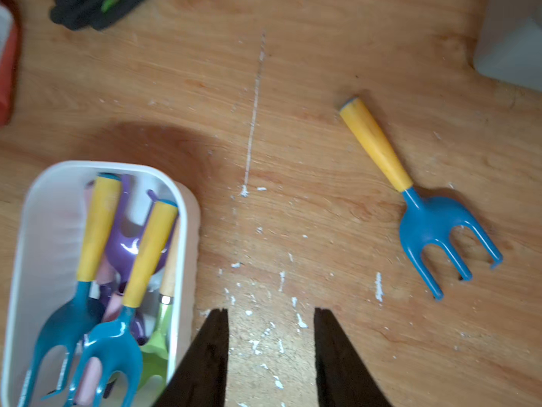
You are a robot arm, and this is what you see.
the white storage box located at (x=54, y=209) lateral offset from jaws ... Left by 238 millimeters.
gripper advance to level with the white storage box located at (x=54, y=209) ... 165 millimeters.
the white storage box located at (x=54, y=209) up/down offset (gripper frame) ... Down by 59 millimeters.
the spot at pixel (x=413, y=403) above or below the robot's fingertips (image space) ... Below.
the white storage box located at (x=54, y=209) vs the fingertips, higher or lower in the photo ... Higher.
